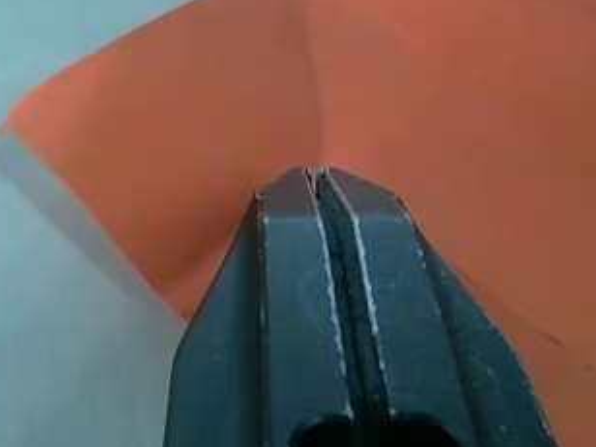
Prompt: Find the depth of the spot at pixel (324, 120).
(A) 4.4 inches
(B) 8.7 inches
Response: A

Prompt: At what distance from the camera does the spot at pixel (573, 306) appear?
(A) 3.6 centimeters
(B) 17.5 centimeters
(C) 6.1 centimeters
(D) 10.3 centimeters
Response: D

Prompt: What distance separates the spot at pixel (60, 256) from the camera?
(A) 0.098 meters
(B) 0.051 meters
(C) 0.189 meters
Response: A

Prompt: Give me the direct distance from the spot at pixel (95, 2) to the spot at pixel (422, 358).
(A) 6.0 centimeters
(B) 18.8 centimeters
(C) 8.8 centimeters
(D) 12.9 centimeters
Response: C

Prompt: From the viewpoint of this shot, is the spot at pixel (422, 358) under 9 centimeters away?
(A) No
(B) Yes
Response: B

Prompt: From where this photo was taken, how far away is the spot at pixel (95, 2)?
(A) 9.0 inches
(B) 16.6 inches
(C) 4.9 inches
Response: C

